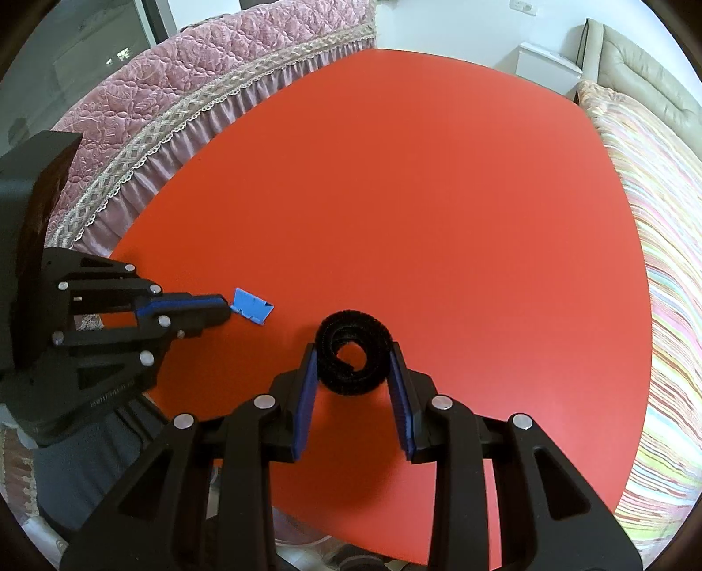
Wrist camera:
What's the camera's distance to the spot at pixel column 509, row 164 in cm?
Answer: Looks like 21.4 cm.
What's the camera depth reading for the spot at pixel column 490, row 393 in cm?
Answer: Close to 12.7 cm.
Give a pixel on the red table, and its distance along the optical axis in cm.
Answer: column 439, row 174, 21.0 cm
